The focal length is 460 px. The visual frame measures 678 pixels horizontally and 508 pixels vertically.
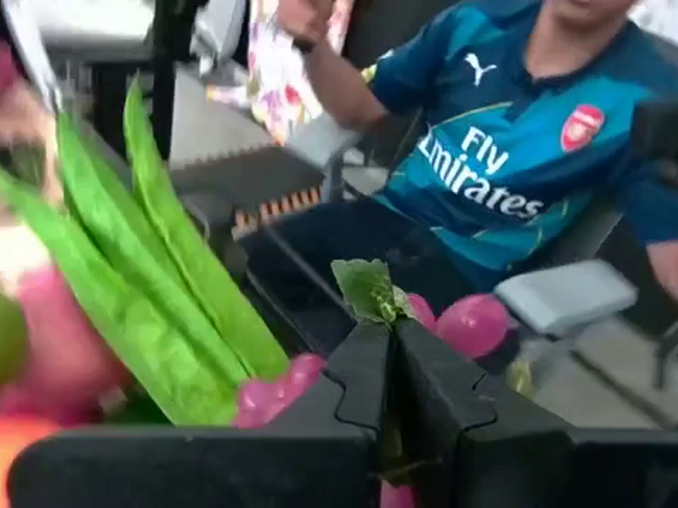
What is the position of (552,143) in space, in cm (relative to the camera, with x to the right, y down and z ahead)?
(27.8, -14.4, 58.3)

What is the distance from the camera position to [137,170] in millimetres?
240

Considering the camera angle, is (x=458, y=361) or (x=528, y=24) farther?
(x=528, y=24)

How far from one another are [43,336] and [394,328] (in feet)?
0.628

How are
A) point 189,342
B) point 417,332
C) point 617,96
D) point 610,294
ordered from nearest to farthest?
point 417,332, point 189,342, point 617,96, point 610,294

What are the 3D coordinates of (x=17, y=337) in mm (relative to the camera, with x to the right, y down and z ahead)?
(-142, 37, 204)

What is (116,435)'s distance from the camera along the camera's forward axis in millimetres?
35

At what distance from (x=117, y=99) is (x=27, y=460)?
80.4 centimetres

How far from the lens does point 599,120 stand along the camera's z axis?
0.550 meters

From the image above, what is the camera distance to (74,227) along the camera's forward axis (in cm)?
21.4

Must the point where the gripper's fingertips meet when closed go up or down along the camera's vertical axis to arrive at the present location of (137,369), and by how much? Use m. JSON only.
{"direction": "down", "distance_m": 0.030}

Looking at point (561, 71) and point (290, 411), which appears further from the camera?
point (561, 71)

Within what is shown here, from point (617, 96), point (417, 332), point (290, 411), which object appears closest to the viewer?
point (290, 411)

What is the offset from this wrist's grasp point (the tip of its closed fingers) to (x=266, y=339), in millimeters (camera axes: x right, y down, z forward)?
(-51, 24, 126)

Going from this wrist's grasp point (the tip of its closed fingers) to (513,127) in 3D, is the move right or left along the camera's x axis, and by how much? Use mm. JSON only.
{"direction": "right", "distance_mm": 224}

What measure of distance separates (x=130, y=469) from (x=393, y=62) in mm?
784

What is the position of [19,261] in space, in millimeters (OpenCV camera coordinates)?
(-263, 7, 382)

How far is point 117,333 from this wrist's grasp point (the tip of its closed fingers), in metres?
0.146

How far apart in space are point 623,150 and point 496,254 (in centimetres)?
21.6

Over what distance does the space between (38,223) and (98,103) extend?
0.591 meters

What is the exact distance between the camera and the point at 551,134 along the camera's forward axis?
58.4 centimetres

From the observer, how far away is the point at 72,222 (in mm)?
216

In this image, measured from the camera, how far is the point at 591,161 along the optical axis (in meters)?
0.565

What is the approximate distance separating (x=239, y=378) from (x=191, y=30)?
0.704 m

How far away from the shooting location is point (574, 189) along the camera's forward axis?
0.602 metres

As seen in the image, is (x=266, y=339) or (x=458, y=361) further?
(x=266, y=339)

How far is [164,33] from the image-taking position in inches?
29.06
